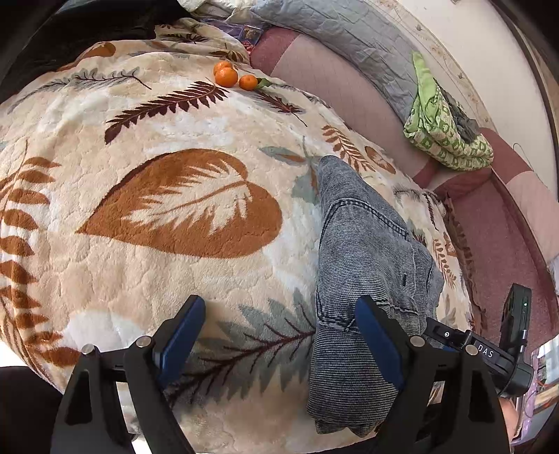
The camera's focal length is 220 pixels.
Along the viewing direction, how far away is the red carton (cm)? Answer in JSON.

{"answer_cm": null}

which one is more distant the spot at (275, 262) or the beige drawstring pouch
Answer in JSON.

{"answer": null}

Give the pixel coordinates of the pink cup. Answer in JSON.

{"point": null}

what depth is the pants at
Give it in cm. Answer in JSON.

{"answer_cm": 14.5}

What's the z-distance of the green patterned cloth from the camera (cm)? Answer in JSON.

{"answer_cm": 43.0}

